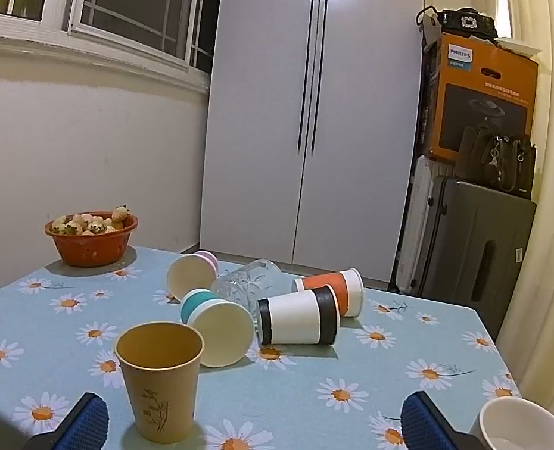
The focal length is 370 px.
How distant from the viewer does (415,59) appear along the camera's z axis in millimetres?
1532

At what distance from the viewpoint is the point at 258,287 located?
468 millimetres

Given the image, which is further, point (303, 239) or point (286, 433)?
point (303, 239)

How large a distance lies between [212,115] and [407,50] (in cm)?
101.2

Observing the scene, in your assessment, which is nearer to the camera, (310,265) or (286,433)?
(286,433)

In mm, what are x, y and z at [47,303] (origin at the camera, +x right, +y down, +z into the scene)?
(-341, 104, 457)

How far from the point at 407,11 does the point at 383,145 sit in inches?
28.29

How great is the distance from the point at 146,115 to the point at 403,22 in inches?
49.19

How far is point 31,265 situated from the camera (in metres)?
0.83

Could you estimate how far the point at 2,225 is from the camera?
0.72 m

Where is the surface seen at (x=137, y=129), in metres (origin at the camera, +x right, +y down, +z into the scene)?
(-0.511, -0.379, 1.285)

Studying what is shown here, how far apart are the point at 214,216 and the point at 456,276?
3.971ft

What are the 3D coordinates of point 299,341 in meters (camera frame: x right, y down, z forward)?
(0.028, 0.138, 0.420)

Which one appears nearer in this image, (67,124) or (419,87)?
(67,124)

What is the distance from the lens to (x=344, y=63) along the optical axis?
5.282ft

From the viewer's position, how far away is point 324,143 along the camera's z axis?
1.71 meters

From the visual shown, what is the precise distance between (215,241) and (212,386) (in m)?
1.61

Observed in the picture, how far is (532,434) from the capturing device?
0.22m

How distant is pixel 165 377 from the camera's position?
9.06 inches

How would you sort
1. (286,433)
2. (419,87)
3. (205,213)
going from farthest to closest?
(205,213), (419,87), (286,433)

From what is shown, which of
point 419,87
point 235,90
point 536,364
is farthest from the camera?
point 235,90

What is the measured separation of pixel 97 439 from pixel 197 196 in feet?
6.17

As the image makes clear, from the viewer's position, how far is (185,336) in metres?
0.28
